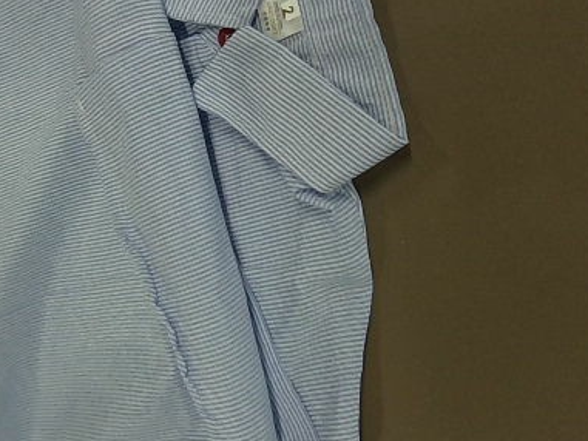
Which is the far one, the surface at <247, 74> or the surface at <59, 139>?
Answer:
The surface at <59, 139>
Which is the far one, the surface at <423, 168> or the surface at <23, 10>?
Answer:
The surface at <23, 10>
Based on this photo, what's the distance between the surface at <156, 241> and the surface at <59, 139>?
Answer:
About 107 mm
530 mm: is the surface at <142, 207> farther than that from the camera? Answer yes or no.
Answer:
No
